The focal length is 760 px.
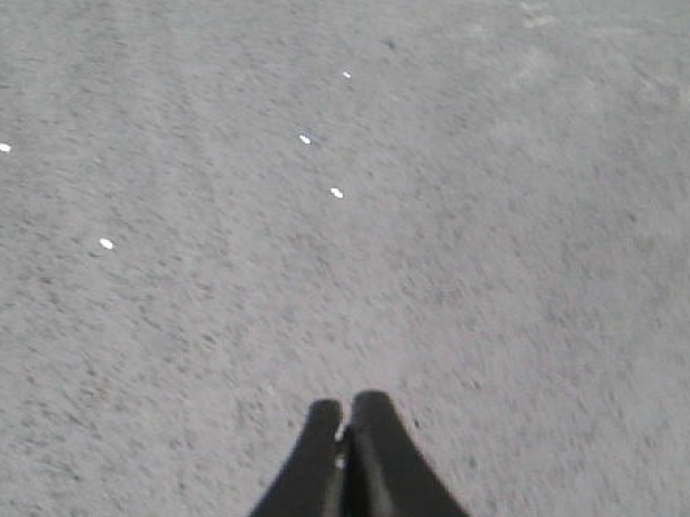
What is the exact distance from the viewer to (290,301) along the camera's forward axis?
0.36 metres

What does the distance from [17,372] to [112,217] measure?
97 millimetres

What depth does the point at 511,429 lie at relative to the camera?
1.056ft

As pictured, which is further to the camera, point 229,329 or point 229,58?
point 229,58

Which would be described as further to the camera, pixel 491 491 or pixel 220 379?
pixel 220 379

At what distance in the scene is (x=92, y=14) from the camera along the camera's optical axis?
520 mm

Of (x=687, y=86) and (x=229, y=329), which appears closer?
(x=229, y=329)

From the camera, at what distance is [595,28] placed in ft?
1.76

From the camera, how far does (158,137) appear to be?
0.44 m

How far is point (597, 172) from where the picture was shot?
43.3 cm

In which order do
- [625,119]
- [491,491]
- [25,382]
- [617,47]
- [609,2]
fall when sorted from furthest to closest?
[609,2] → [617,47] → [625,119] → [25,382] → [491,491]

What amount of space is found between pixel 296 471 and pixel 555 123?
0.41m

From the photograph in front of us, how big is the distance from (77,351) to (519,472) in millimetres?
195

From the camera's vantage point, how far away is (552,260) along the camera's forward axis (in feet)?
1.27

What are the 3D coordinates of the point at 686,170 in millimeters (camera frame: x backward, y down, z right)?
(-438, -50, 194)

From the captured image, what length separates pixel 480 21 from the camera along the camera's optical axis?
538mm

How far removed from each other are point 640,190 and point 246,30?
274mm

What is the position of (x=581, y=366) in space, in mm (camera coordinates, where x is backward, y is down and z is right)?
(-344, 48, 106)

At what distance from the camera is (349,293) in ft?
1.20

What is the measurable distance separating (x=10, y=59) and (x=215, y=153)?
6.26 inches

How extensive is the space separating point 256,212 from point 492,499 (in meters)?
0.19

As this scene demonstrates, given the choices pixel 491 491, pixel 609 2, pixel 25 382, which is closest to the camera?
pixel 491 491

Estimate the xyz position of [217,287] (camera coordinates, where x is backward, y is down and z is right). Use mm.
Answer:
(-366, 14, -61)
